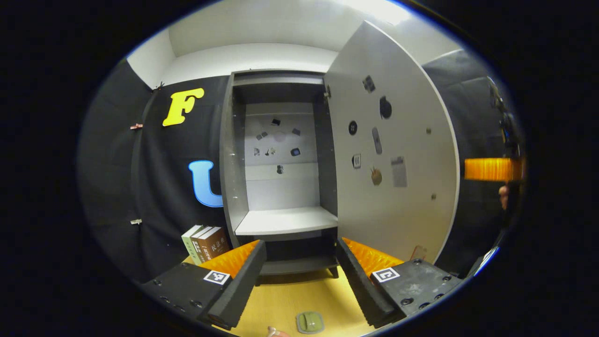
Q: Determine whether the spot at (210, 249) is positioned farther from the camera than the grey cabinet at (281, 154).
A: no
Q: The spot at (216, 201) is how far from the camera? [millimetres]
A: 745 mm
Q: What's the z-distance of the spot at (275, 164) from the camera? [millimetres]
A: 717 mm
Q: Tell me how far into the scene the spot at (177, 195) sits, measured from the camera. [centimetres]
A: 66.4 cm
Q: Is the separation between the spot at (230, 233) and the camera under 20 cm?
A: no
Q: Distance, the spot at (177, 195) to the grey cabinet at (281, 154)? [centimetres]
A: 68.3 cm
